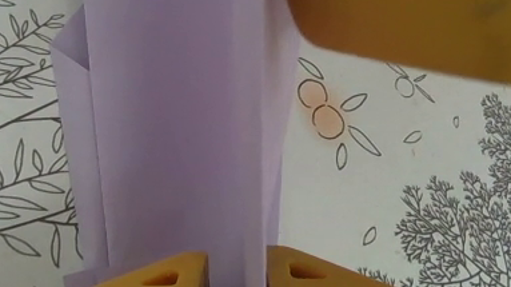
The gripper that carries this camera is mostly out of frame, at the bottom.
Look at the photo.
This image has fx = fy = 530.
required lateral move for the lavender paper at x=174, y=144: left
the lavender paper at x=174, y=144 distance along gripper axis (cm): 2
